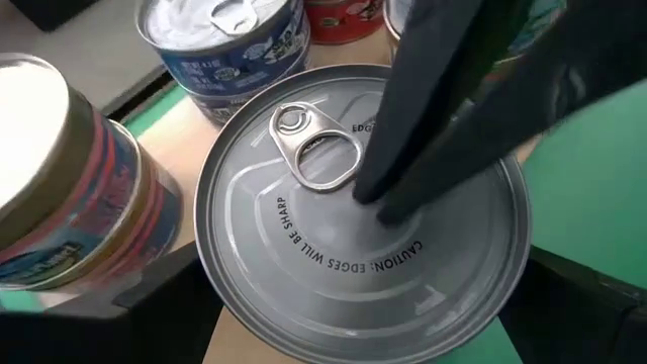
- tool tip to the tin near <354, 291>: 40 mm
